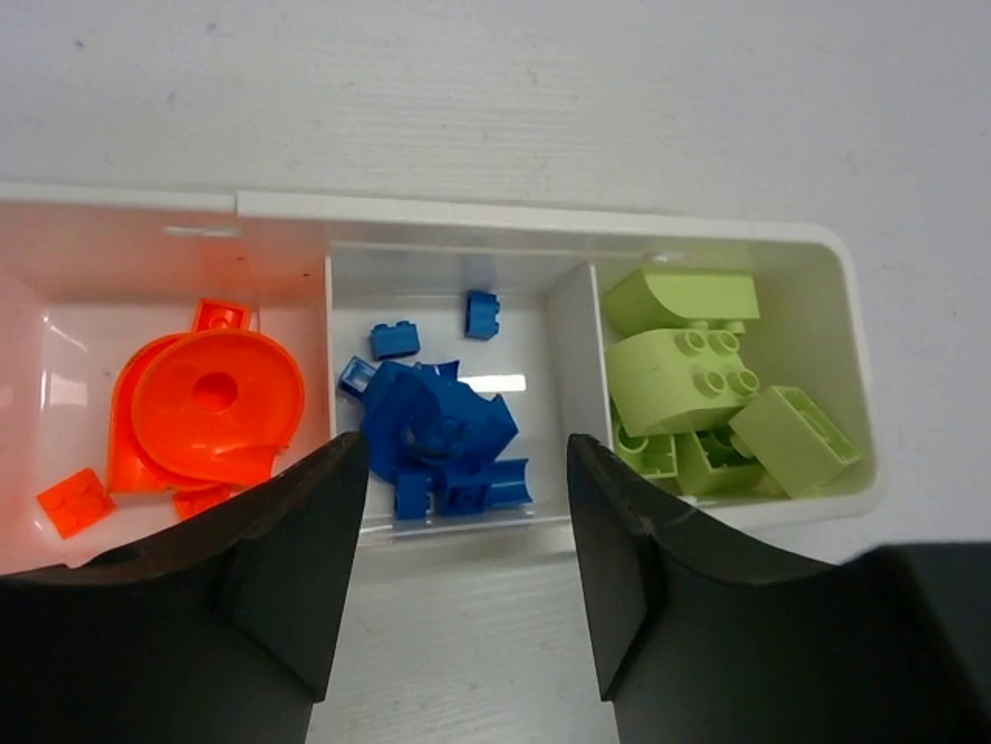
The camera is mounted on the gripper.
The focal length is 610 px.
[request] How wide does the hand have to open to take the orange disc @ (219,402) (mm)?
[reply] around 45 mm
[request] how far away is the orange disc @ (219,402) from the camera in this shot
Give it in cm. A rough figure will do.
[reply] around 18 cm
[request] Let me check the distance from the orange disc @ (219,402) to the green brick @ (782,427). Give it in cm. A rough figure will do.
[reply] around 18 cm
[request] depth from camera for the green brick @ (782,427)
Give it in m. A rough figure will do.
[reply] around 0.19 m
